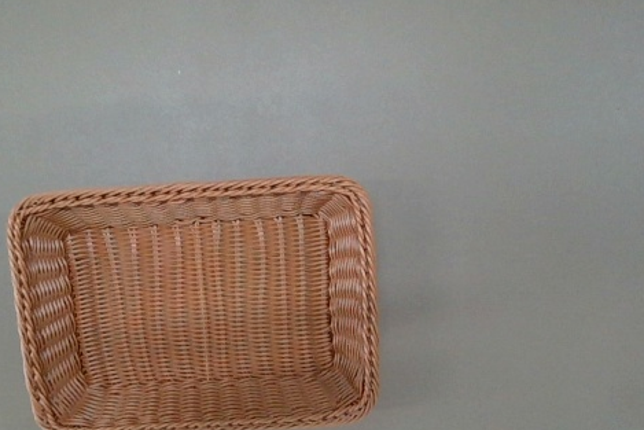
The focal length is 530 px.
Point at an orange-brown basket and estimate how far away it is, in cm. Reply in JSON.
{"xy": [187, 308], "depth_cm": 56.3}
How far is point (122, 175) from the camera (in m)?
0.545
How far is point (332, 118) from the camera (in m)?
0.539
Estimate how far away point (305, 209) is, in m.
0.541
